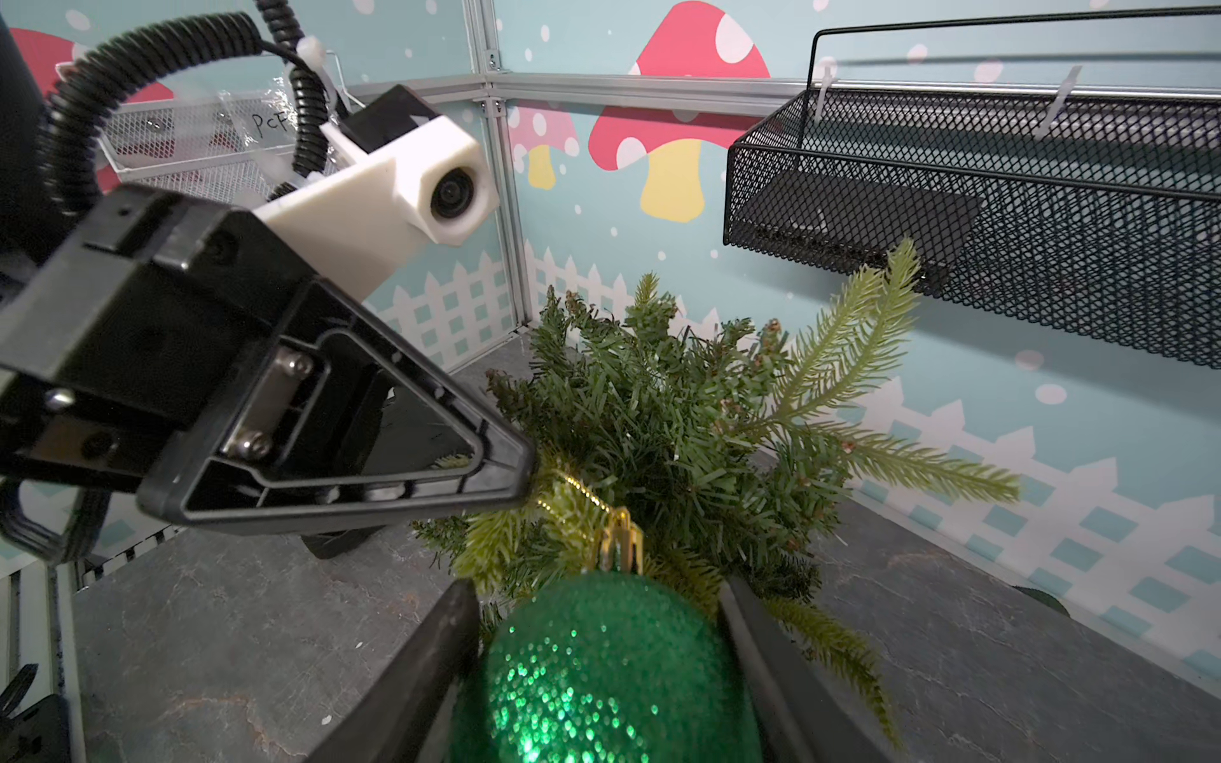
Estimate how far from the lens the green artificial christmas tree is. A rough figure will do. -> 16 centimetres
